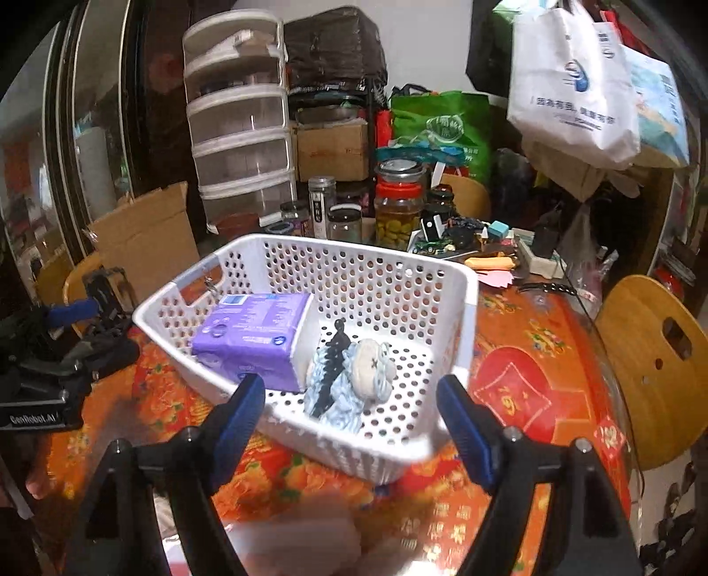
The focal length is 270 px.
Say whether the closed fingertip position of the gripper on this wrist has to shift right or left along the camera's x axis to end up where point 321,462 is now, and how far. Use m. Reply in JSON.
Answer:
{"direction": "left", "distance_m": 0.028}

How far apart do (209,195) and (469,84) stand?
114.4cm

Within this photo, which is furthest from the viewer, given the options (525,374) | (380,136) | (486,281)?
(380,136)

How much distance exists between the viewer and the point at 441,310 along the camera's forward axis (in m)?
0.289

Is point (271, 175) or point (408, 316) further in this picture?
point (271, 175)

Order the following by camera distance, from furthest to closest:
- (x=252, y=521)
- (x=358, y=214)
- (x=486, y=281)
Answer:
(x=358, y=214), (x=486, y=281), (x=252, y=521)

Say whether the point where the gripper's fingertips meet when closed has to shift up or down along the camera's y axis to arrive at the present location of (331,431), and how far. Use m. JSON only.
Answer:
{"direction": "down", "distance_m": 0.029}

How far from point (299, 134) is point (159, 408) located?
2.979 feet

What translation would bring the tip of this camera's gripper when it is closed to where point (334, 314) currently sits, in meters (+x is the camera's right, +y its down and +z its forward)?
(-0.022, -0.023, 0.235)

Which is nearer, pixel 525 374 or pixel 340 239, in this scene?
pixel 525 374

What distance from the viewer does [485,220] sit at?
77.4cm

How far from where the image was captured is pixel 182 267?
0.510m

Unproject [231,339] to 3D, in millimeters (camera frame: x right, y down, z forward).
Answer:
(-119, 35, 251)

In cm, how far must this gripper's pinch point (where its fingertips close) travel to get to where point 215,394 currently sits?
15.4

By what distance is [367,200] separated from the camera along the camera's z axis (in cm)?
92.4

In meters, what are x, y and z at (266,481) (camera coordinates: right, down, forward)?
(-0.079, 0.167, 0.209)

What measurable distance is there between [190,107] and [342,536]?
0.712m

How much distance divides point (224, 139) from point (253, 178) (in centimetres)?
11.1

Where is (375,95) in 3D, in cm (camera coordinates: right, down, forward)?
(8.9, -73.4, 74.9)

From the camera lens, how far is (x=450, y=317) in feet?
0.903

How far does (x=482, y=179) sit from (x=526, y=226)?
22.8 cm

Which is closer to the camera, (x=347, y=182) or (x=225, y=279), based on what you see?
(x=225, y=279)

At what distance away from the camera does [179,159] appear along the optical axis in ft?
2.961

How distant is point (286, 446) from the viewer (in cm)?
23.8

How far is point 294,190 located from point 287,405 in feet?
1.667

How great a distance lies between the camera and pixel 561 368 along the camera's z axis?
0.285 metres

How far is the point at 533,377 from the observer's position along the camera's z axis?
282 millimetres
